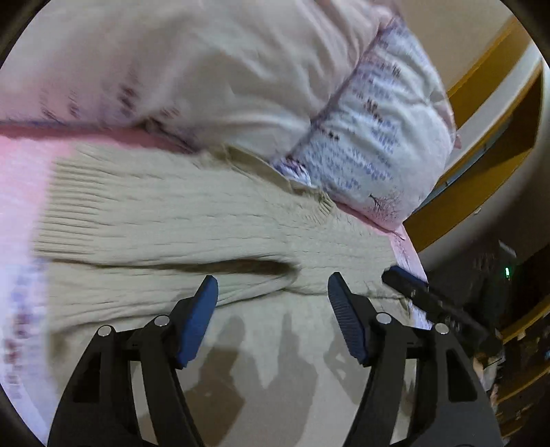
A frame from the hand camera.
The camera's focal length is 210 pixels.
(1) what is distance of the surface at (188, 300) to the camera
Measure in inches. Digits only.
Solution: 3.5
(2) what is distance of the surface at (405, 285) to the camera
Measure in inches. Digits only.
Solution: 7.0
(3) what is distance of the surface at (251, 266) to the camera
Measure in inches. Digits only.
Solution: 7.3
(4) what is distance of the surface at (367, 272) to the camera
Measure in inches. Digits only.
Solution: 12.1
